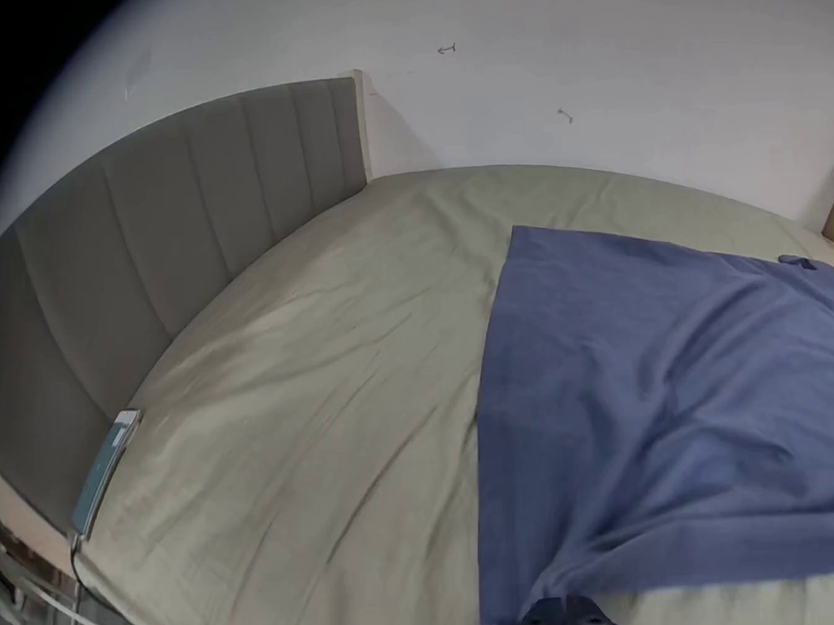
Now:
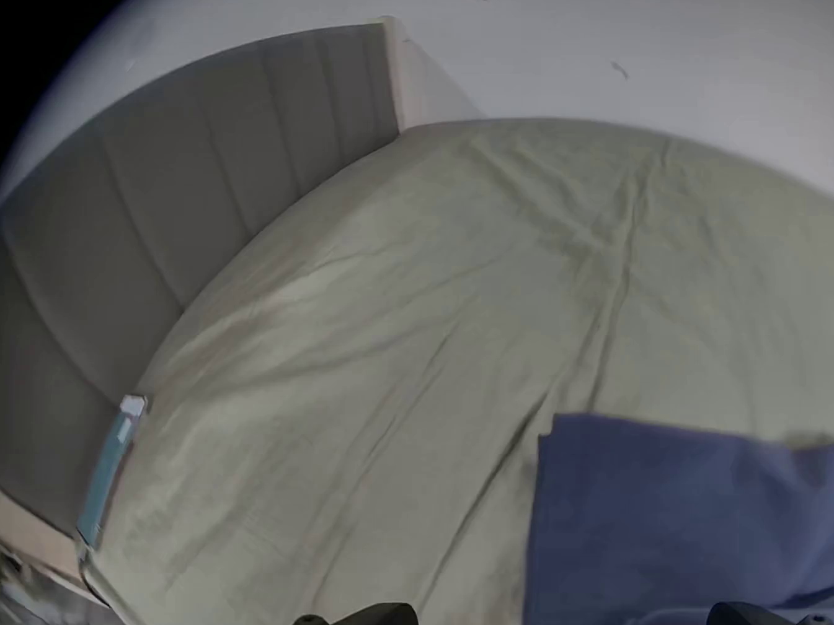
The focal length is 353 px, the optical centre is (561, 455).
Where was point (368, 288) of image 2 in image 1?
[325, 317]
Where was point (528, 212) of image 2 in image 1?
[462, 250]
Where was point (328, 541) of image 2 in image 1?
[273, 504]
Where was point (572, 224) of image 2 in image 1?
[497, 257]
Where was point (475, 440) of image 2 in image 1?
[392, 423]
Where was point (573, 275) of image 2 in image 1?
[490, 297]
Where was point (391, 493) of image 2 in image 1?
[324, 465]
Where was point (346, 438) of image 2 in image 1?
[296, 428]
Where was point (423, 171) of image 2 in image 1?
[381, 220]
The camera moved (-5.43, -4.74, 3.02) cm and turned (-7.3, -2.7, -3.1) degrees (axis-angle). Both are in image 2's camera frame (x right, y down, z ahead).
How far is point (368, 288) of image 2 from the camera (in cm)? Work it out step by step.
In image 1: (325, 317)
Lens distortion: too large to triangulate
Estimated depth ≈ 25.1 cm
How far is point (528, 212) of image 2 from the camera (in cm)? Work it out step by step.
In image 1: (462, 250)
Lens distortion: too large to triangulate
Estimated depth ≈ 31.5 cm
